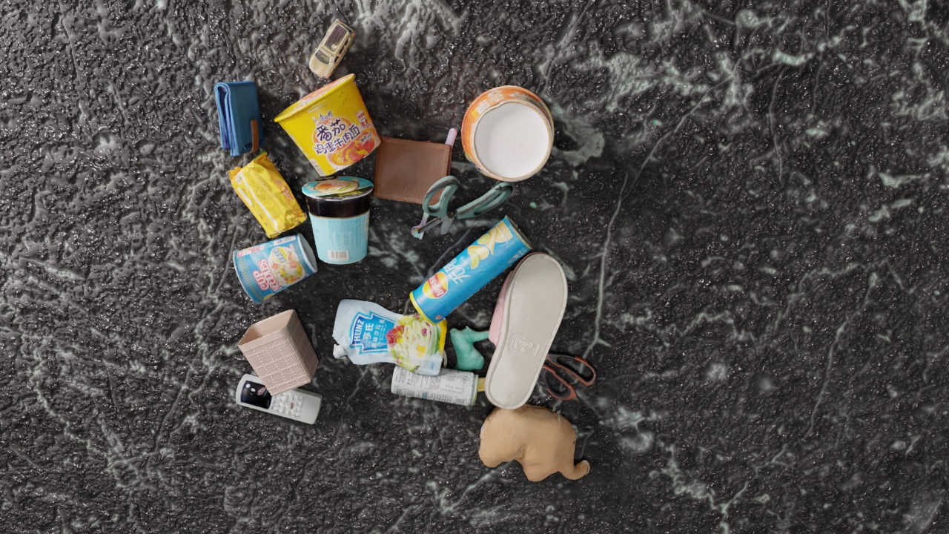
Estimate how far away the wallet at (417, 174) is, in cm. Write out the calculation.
Edges: (375, 164), (449, 173)
Real span ≈ 12.0 cm
Span in the image = √((449 − 375)² + (173 − 164)²) = 75 px
Focal length ≈ 680 px
Distance from the camera = focal length × real span ÷ span in the image = 680 × 12.0 ÷ 75 = 108.8 cm
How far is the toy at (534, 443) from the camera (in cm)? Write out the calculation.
Edges: (482, 462), (587, 462)
Real span ≈ 19.0 cm
Span in the image = 587 − 482 = 105 px
Distance from the camera = focal length × real span ÷ span in the image = 680 × 19.0 ÷ 105 = 123.0 cm
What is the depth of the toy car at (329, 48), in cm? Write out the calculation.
Edges: (347, 24), (315, 74)
Real span ≈ 9.1 cm
Span in the image = √((347 − 315)² + (74 − 24)²) = 59 px
Distance from the camera = focal length × real span ÷ span in the image = 680 × 9.1 ÷ 59 = 104.9 cm
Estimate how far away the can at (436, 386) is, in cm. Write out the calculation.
Edges: (392, 378), (478, 390)
Real span ≈ 15.0 cm
Span in the image = √((478 − 392)² + (390 − 378)²) = 87 px
Distance from the camera = focal length × real span ÷ span in the image = 680 × 15.0 ÷ 87 = 117.2 cm
